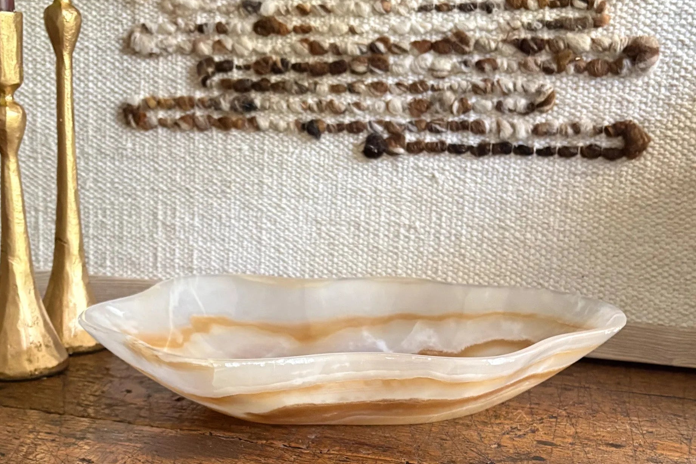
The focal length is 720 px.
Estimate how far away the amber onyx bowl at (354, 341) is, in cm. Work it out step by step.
Edges: (79, 320), (615, 334)
True span ≈ 34.7 cm
Apparent span = √((615 − 79)² + (334 − 320)²) = 536 px
Distance = focal length × true span / apparent span = 720 × 34.7 / 536 = 46.6 cm
